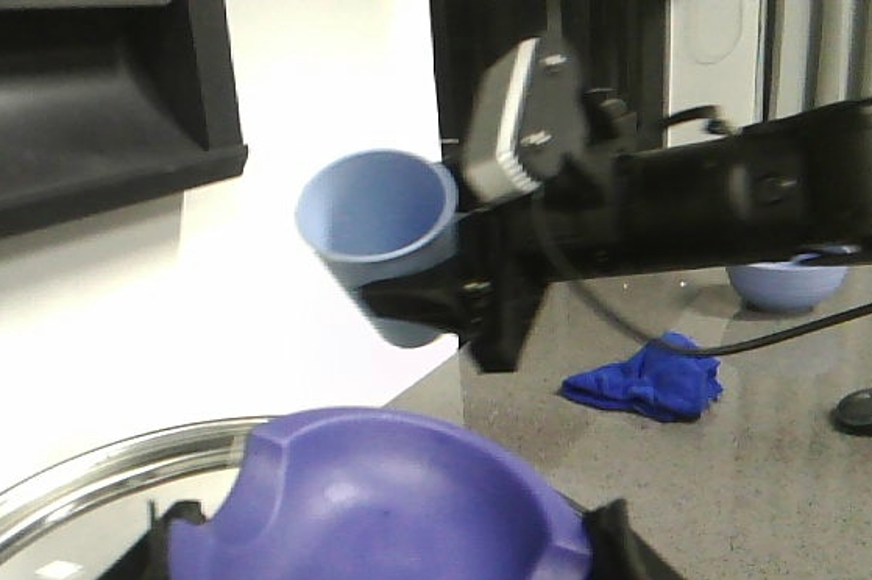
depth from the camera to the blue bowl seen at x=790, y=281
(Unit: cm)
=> 96 centimetres
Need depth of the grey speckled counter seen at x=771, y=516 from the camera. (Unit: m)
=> 0.63 metres
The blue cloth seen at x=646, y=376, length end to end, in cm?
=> 13 centimetres
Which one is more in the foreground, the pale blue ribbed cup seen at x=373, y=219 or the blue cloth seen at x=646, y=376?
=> the pale blue ribbed cup
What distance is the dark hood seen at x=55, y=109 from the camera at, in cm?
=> 47 centimetres
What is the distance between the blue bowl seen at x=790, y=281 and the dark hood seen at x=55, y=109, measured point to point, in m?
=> 0.85 metres
